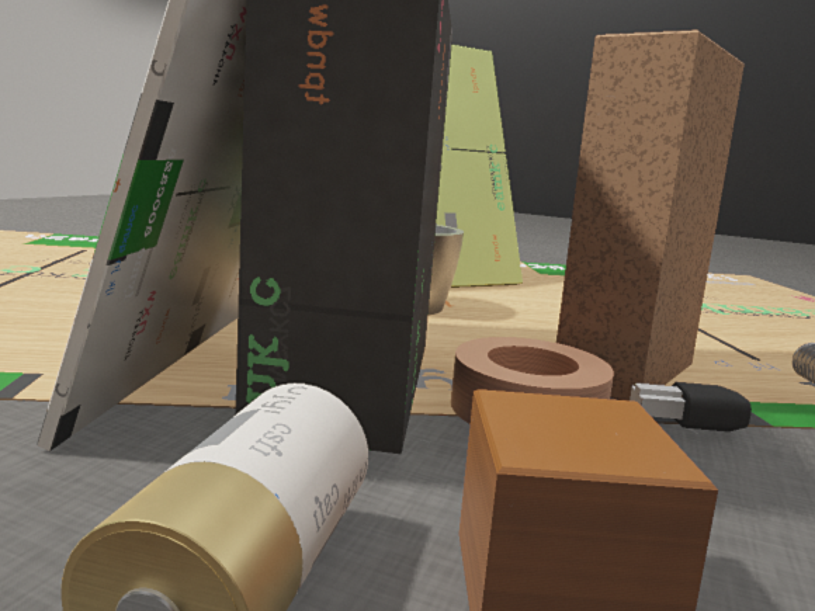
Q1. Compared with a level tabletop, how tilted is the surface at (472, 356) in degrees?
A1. 0 degrees

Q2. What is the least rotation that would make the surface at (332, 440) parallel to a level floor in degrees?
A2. 47 degrees

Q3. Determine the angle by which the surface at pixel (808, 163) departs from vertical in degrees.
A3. 0 degrees

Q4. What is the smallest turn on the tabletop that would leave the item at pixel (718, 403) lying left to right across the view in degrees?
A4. 2 degrees

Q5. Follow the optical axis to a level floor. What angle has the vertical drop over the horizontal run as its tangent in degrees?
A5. 14 degrees

